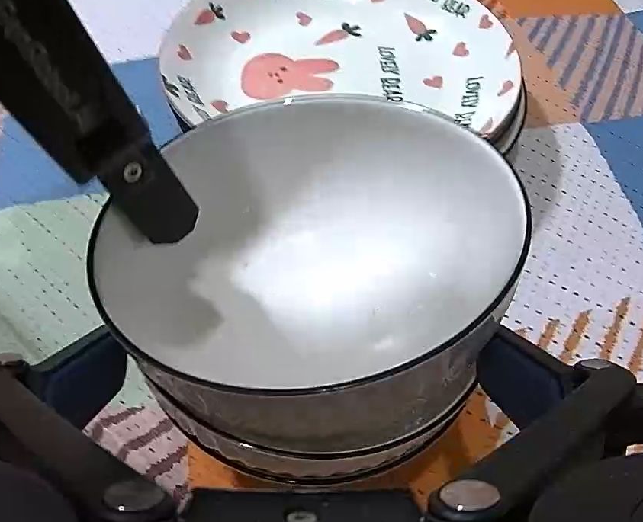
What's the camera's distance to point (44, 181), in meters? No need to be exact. ~0.31 m
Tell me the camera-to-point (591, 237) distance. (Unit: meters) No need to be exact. ~0.29 m
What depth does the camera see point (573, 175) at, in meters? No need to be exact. ~0.31 m
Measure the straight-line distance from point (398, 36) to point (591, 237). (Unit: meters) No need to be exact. ~0.17 m
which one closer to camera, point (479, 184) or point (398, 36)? point (479, 184)
